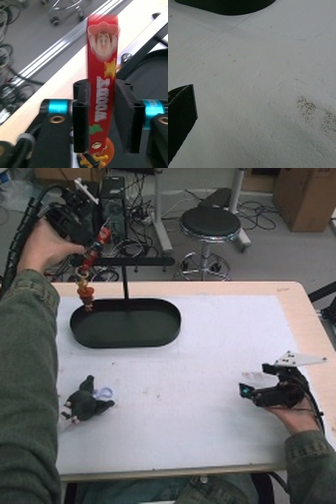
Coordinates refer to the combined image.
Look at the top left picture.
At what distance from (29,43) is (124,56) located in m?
0.976

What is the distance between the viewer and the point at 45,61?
3.674 ft

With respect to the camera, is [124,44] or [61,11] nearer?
[124,44]

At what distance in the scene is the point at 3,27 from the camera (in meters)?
1.257

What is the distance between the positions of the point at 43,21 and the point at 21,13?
0.209 m

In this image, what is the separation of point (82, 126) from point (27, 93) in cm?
105.5

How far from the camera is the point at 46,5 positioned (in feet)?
4.108

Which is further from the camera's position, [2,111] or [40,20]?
[40,20]

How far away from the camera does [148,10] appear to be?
389 mm

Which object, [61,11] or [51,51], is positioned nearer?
[51,51]

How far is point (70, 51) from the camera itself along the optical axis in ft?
3.645

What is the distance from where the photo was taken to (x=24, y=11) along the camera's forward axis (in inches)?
50.54

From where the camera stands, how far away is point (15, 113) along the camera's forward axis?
382 millimetres

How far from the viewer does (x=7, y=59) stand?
116.7 cm

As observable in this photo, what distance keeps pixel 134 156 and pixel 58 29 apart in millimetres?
1061

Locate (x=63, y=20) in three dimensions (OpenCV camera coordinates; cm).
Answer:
(-15.1, -45.3, 119.7)

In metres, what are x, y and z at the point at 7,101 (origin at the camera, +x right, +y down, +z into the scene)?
(-0.490, 0.116, 1.071)
